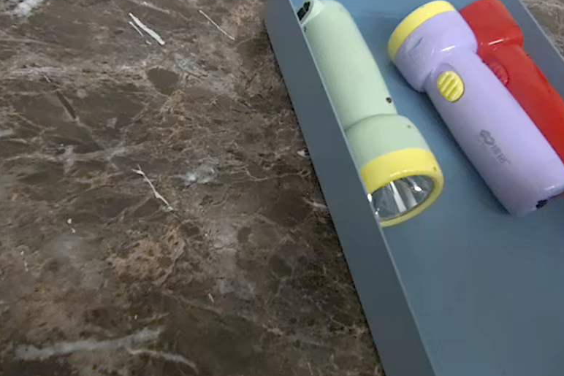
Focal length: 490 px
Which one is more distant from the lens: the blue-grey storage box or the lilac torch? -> lilac torch
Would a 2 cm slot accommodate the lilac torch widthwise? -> no
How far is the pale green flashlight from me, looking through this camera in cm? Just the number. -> 20.9
